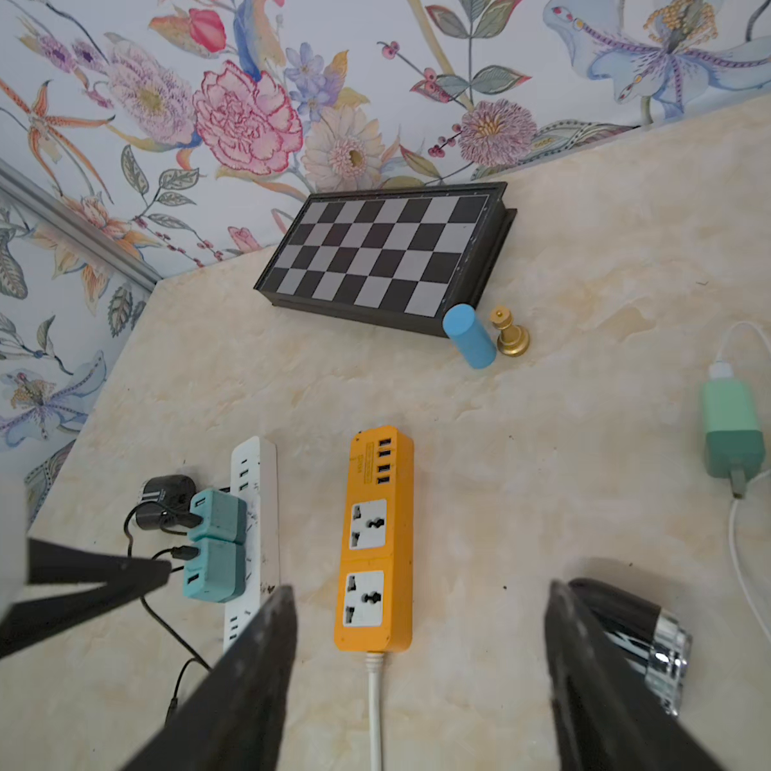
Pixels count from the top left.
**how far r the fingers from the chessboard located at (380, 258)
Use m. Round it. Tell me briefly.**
0.43 m.

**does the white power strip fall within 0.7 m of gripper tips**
Yep

